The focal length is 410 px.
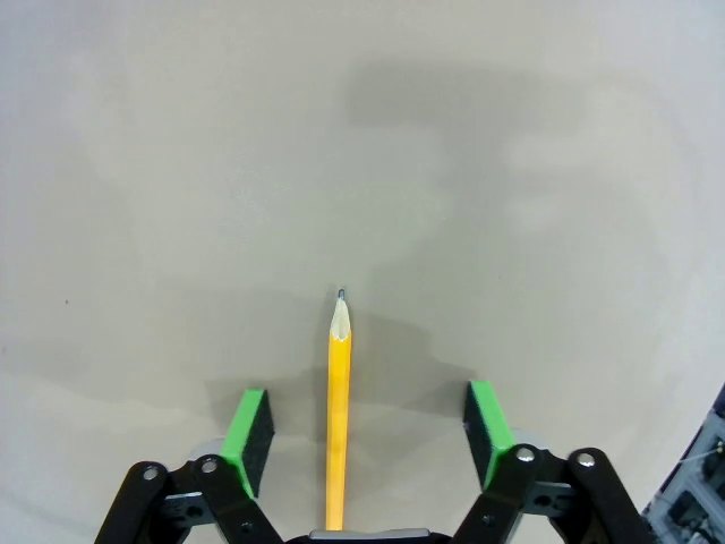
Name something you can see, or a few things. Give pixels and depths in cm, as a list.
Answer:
- counter (532, 170): 12.7 cm
- yellow pencil (338, 421): 15.0 cm

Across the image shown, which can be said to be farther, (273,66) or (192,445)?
(192,445)

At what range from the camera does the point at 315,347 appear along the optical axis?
145 mm

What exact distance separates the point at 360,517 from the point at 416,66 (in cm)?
19.0

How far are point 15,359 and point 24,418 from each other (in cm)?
3.9

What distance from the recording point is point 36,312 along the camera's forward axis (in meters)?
0.14

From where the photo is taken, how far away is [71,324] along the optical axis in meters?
0.14

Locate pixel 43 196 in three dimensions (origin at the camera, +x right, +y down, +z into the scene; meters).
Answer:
(-0.123, -0.034, 0.122)

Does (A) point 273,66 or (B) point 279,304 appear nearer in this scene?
(A) point 273,66

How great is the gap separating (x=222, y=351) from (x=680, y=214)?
0.19m

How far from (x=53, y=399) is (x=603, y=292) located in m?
0.25

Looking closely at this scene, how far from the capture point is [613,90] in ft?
0.38

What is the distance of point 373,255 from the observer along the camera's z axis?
0.14 meters

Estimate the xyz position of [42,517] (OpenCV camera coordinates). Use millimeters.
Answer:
(-220, 161, 185)

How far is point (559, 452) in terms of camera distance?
16.8cm

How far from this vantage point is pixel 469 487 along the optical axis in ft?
0.56

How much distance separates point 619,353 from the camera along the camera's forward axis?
15.1cm
